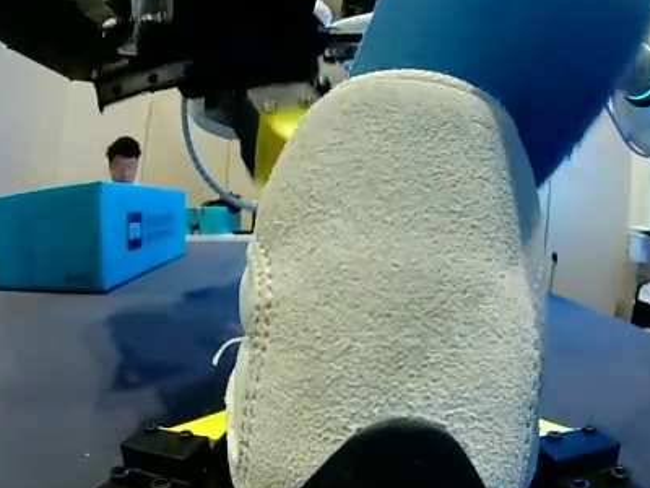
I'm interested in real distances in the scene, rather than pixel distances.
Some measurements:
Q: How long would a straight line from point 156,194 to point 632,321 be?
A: 111.3 in
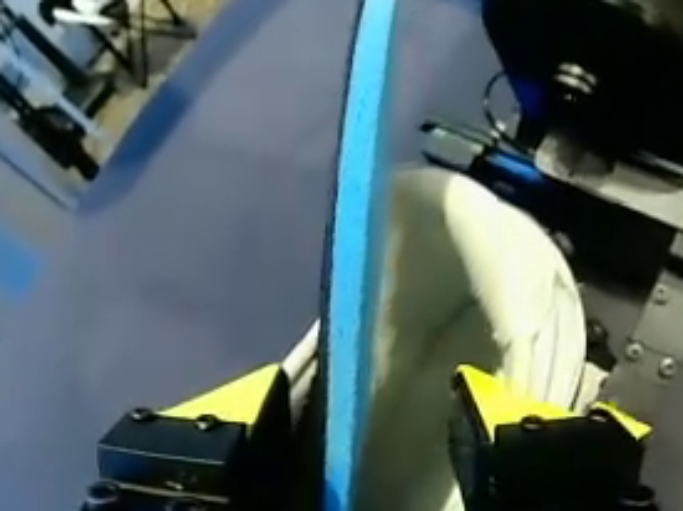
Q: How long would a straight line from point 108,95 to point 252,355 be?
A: 93.2 in
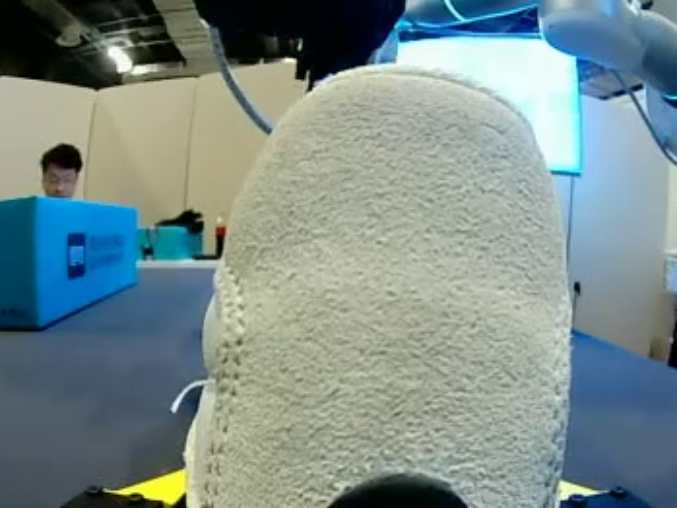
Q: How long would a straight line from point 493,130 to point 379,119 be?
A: 0.8 in
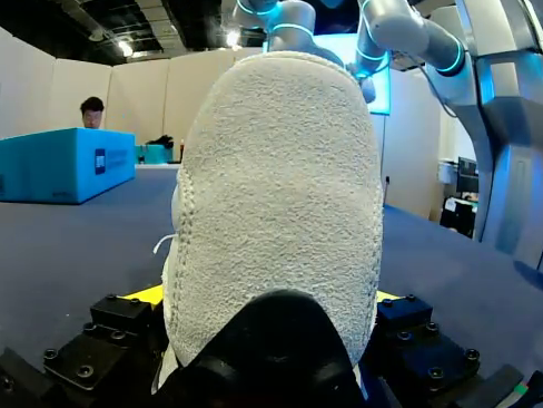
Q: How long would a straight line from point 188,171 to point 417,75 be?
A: 123.0 in
